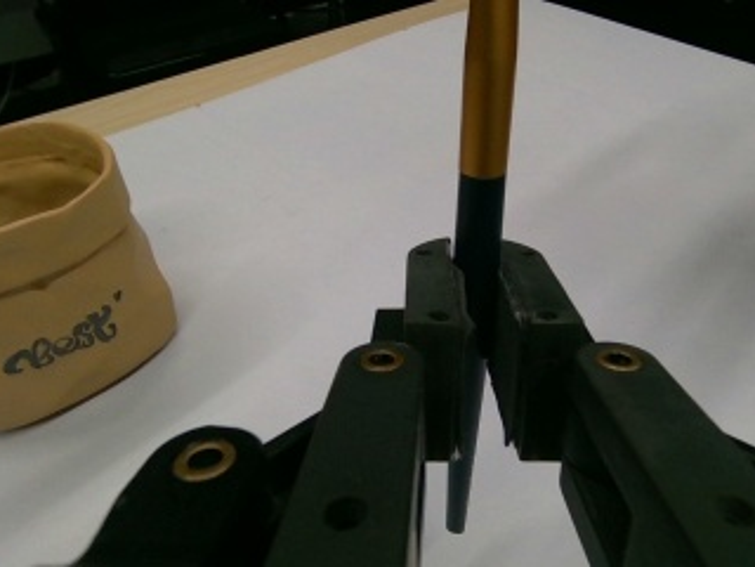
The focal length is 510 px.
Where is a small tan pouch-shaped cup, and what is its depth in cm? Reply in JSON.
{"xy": [55, 315], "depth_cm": 16.0}
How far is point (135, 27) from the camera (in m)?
1.017
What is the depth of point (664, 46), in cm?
47.5
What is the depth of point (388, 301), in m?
0.232
